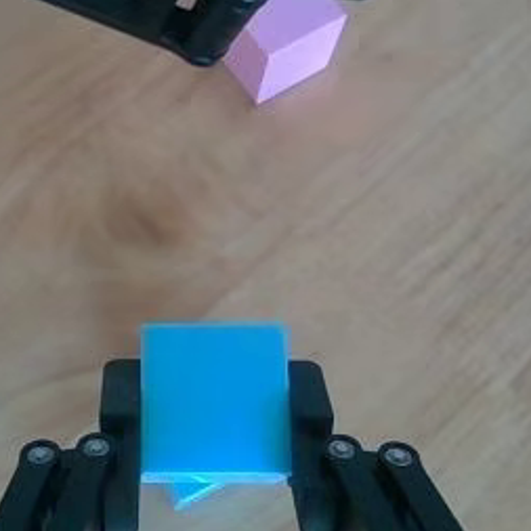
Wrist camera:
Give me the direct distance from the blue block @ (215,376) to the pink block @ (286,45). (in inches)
4.9 in.
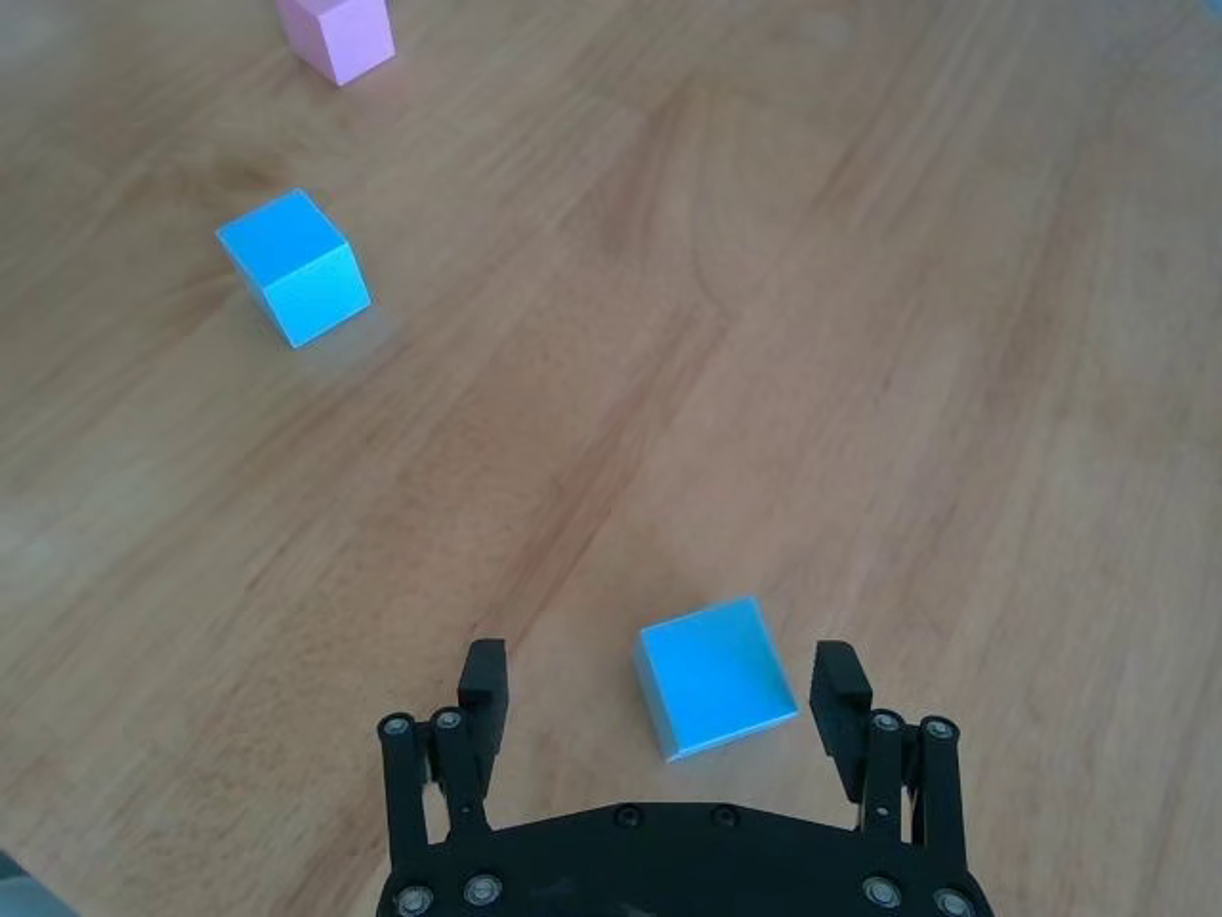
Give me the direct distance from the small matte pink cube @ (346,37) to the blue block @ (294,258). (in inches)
4.9 in.
